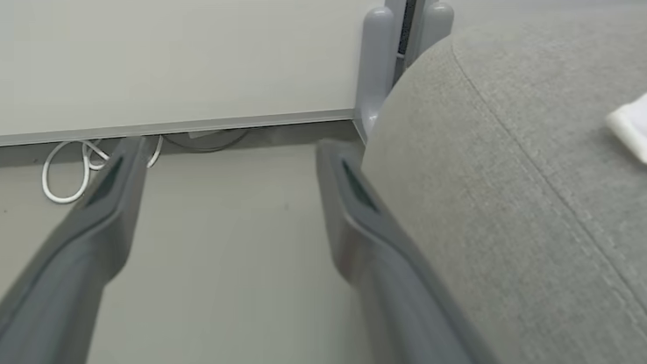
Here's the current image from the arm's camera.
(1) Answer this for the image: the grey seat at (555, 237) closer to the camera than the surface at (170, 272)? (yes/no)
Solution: Yes.
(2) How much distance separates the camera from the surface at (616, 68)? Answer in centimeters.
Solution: 24.0 centimeters.
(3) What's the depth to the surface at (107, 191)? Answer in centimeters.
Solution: 8.1 centimeters.
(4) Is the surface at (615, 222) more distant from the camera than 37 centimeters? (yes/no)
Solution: No.
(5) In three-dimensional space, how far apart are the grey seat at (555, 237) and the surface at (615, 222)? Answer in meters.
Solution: 0.020 meters.
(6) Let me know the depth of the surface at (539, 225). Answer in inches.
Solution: 7.8 inches.
